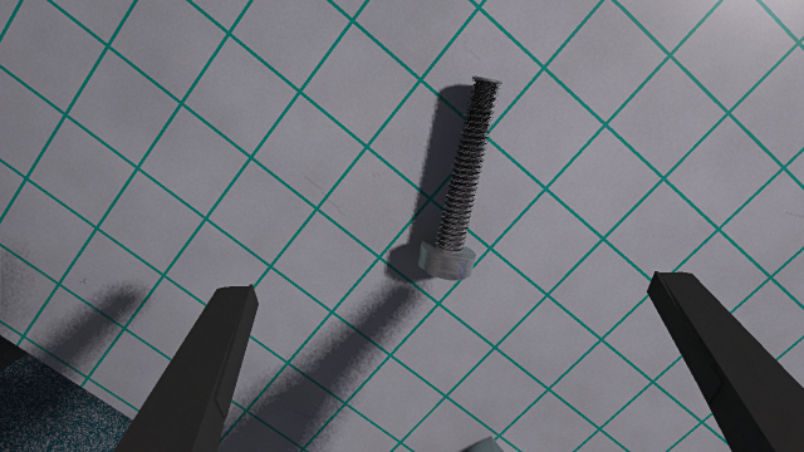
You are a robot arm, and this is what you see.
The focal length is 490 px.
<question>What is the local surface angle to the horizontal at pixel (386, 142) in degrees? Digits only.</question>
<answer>0</answer>
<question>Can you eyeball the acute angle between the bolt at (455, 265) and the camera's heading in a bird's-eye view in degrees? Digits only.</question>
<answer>7</answer>
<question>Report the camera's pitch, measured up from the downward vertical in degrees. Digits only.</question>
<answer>16</answer>
